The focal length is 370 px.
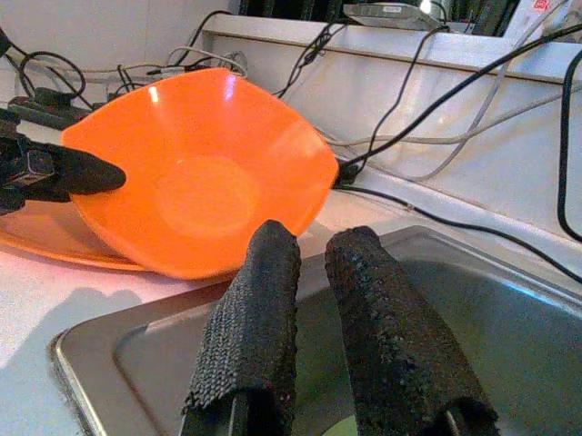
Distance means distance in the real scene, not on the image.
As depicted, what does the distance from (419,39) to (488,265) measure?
309mm

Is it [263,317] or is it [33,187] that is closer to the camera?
[263,317]

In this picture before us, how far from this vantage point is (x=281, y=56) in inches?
26.91

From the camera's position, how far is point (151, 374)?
6.90 inches

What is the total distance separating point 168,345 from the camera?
0.640 ft

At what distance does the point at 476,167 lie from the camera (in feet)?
1.543

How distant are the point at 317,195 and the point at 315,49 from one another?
35.8cm

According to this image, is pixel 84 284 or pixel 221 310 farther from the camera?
pixel 84 284

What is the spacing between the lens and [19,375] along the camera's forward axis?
0.163m

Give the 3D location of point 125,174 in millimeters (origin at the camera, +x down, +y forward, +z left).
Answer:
(-31, 277, 126)

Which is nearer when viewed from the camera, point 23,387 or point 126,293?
point 23,387

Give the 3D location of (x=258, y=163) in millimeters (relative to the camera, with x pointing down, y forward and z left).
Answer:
(-46, 327, 29)

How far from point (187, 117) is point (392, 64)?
13.48 inches

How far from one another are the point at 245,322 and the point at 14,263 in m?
0.243

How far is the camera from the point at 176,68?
0.665 meters

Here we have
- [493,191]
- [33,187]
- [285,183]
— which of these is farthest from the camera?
[493,191]

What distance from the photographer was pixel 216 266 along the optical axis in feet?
0.810

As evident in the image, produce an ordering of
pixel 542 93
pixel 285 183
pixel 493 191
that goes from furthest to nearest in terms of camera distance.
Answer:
1. pixel 493 191
2. pixel 542 93
3. pixel 285 183

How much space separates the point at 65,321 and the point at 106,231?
62mm

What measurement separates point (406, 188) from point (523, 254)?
17.0 centimetres

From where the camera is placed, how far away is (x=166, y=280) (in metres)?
0.250

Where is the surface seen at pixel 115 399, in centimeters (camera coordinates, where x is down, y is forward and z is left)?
(8.0, 15.8, 7.6)

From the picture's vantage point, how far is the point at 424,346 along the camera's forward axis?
0.061 m
